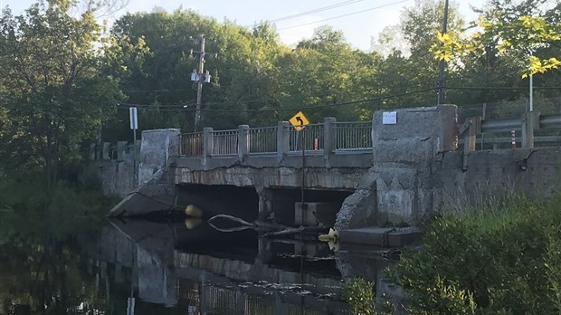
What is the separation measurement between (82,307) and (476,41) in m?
7.20

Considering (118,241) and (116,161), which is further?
(116,161)

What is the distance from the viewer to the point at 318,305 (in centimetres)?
1110

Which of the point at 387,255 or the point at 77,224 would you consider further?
the point at 77,224

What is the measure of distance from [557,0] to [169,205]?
1786cm

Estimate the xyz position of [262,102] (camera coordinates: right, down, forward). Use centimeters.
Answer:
(-110, -341, 4441)

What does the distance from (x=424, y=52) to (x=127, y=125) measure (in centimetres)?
1866

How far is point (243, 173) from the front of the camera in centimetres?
2570

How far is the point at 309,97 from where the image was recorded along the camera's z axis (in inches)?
1608

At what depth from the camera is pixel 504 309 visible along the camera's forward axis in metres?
5.06

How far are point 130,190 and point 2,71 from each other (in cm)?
872

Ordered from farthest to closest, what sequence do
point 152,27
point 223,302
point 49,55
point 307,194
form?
1. point 152,27
2. point 49,55
3. point 307,194
4. point 223,302

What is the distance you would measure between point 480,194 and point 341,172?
5.24m

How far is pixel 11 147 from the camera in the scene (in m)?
35.0

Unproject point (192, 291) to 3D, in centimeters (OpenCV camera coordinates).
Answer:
(-155, 236, 1253)

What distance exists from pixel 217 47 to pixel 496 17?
41931 mm

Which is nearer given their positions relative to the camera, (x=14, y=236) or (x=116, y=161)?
(x=14, y=236)

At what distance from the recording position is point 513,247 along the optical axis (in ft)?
19.6

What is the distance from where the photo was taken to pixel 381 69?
40.8 m

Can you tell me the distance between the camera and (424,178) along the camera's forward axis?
18.7 meters

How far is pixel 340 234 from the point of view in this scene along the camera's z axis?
1922 centimetres

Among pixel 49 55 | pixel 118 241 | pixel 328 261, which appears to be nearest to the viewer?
pixel 328 261

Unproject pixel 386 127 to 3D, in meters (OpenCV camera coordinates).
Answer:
(2.93, -0.84, 19.64)
